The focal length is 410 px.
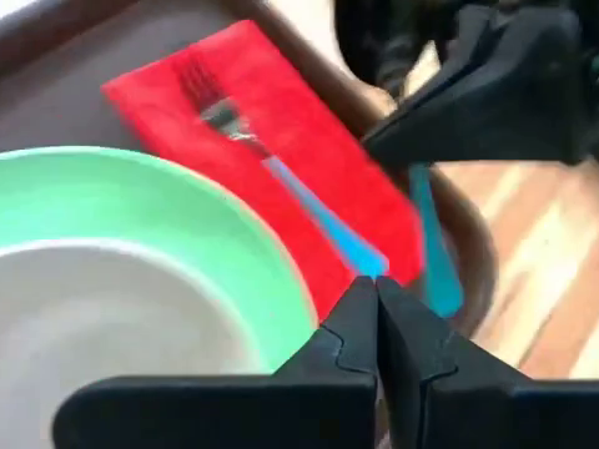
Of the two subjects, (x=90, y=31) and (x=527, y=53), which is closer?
(x=527, y=53)

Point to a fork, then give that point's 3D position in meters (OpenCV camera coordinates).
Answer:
(267,157), at (-0.022, -0.048, 0.294)

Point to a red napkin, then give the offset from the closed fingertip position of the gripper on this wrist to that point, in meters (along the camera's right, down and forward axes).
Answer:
(313, 149), offset (-0.010, -0.076, 0.195)

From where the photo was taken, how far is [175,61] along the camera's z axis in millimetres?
302

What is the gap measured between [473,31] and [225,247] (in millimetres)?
186

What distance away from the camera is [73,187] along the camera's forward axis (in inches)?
9.55

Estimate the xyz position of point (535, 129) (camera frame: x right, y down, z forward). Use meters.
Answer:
(0.099, -0.040, 0.159)

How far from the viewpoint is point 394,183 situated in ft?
1.022

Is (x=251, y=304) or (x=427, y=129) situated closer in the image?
(x=427, y=129)

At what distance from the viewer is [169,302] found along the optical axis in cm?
22.8

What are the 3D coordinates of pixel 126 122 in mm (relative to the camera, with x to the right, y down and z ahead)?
(-120, -71, 297)

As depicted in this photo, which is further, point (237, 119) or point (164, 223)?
point (237, 119)

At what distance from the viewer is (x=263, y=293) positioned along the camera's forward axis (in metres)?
0.266

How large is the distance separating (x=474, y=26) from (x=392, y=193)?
0.142 meters

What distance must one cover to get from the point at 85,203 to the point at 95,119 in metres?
0.077

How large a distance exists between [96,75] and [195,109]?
7.4cm

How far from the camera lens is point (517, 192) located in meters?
0.366

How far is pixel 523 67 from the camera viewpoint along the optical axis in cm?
14.8

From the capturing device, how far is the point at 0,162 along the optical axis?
0.227 meters
